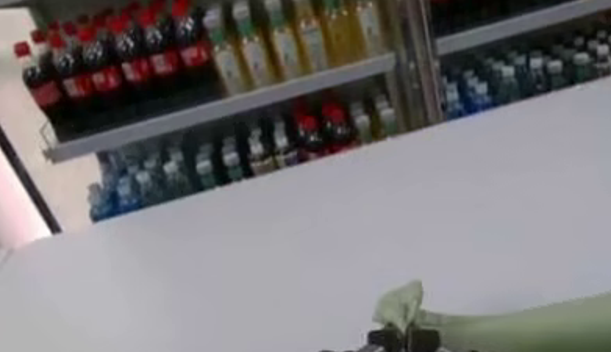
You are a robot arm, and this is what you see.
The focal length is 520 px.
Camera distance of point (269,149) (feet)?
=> Seen from the camera, point (269,149) lies at a depth of 4.7ft.
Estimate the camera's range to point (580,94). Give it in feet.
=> Point (580,94) has a depth from the camera of 2.0ft.
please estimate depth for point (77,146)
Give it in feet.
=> Point (77,146) lies at roughly 4.4ft from the camera.
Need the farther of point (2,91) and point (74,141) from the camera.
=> Between point (2,91) and point (74,141), the greater distance from the camera belongs to point (2,91).
